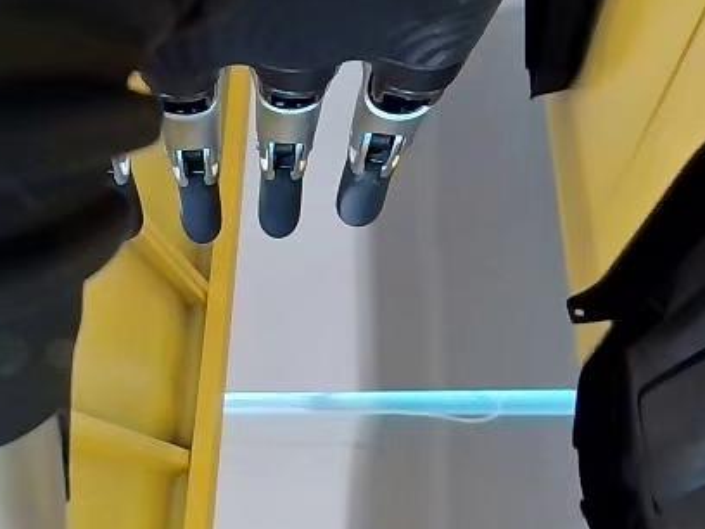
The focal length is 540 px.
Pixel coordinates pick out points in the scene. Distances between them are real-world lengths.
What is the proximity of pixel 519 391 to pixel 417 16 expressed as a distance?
800 mm

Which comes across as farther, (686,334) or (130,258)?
(130,258)

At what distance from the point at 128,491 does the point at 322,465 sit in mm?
447

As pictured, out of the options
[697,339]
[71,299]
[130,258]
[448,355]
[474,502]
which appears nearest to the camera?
[71,299]

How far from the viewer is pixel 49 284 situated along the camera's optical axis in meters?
0.056

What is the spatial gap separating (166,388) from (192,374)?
32mm

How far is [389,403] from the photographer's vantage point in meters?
0.844

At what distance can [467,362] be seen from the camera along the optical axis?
0.858m

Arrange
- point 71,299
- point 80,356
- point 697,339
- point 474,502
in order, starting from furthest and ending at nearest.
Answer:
point 474,502 > point 80,356 > point 697,339 > point 71,299

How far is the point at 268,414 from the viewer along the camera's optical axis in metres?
0.867

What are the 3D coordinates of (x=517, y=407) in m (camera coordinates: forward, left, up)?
(0.811, -0.229, -0.204)

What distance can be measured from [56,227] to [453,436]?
814mm

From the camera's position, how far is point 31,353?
0.058 meters

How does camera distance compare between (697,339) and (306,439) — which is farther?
(306,439)

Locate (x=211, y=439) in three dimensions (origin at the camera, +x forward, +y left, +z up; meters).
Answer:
(0.504, 0.136, -0.171)

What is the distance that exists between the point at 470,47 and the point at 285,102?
63 millimetres

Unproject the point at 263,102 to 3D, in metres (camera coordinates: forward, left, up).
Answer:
(0.154, 0.025, 0.044)

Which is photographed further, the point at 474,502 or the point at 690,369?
the point at 474,502

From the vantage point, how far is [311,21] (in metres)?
0.086

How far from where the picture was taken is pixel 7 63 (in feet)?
0.154

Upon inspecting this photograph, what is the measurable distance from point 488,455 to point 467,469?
3.4 centimetres

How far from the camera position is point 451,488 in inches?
30.56

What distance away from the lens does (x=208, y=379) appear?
530 millimetres
